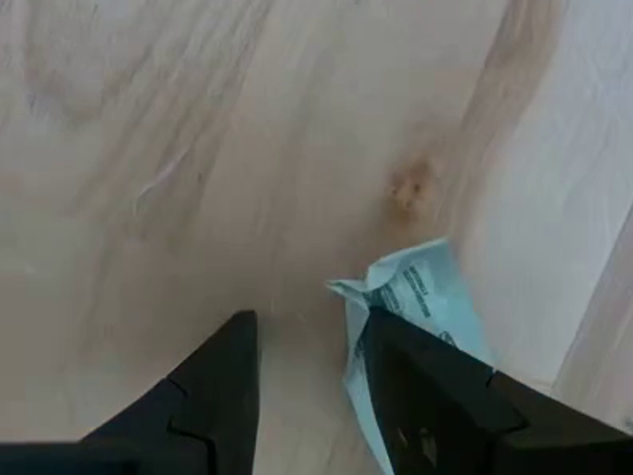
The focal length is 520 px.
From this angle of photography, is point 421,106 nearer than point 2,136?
No

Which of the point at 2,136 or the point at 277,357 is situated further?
the point at 277,357

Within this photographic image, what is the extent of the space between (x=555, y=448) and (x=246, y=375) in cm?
4.7

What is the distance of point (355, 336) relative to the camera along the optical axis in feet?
0.388

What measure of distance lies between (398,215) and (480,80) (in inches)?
1.36

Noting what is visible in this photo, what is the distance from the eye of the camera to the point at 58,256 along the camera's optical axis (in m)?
0.098

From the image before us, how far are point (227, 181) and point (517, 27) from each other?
0.072m

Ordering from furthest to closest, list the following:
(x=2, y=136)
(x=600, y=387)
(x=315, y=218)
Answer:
(x=600, y=387)
(x=315, y=218)
(x=2, y=136)

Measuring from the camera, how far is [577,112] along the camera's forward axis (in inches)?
4.98

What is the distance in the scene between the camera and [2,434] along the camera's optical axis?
0.330 feet

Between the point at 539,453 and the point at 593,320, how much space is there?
9.6cm

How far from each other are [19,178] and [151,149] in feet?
0.084

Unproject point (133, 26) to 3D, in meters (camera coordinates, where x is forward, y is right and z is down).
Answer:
(0.096, -0.035, -0.041)

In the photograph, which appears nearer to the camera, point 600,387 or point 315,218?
point 315,218

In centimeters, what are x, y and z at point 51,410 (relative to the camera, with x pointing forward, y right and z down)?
(10.3, -5.5, 3.6)

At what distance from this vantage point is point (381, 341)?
0.095 m

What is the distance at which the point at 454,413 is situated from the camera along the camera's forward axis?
0.228ft

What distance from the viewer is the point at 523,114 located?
12.3 cm

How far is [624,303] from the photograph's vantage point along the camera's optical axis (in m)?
0.139

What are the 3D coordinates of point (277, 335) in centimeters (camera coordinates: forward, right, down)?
(11.4, -0.9, 2.1)

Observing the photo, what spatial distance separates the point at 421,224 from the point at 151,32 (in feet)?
0.231

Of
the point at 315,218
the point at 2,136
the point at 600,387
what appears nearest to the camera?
the point at 2,136

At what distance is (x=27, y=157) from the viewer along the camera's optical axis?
94 mm
